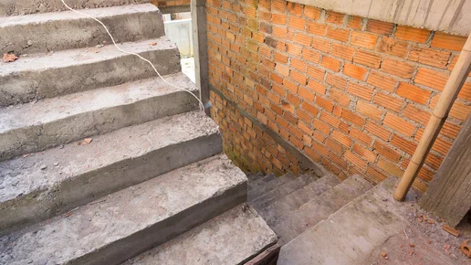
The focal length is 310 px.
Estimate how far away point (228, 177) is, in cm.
139.6
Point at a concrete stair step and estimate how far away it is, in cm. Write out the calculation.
Location: (319, 208)
Edges: (277, 234), (365, 180)
Span in pixels = sqrt((365 - 277)**2 + (234 - 180)**2) = 103 px
Actual span ~ 59.3 cm
Distance = focal length * actual span / span in pixels = 310 * 59.3 / 103 = 178.5 cm
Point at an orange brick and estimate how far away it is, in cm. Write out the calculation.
Location: (430, 57)
Edges: (409, 54), (448, 59)
Span in pixels = sqrt((448 - 409)**2 + (59 - 54)**2) = 39 px
Actual span ~ 18.5 cm
Distance = focal length * actual span / span in pixels = 310 * 18.5 / 39 = 147.1 cm
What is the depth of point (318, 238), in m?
1.472
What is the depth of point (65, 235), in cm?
116.3
